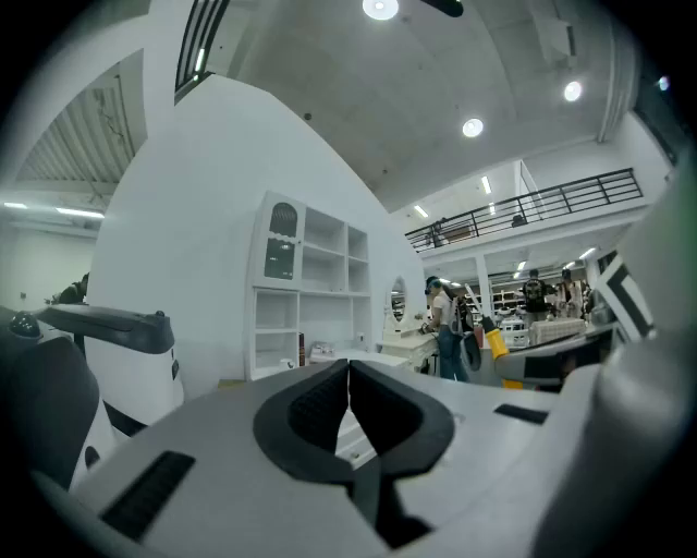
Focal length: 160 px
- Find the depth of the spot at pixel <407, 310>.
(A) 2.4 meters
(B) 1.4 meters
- A
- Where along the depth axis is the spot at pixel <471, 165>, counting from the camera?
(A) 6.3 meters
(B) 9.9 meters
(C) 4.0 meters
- C
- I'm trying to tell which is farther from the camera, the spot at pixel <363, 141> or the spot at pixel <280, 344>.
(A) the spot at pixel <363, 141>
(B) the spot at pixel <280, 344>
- A
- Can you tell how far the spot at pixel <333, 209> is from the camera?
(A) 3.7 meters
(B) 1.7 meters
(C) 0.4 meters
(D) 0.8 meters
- B
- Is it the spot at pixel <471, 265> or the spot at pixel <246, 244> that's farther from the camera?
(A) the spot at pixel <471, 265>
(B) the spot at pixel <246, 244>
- A
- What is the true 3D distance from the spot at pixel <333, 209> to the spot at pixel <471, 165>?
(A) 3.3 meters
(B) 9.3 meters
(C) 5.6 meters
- C
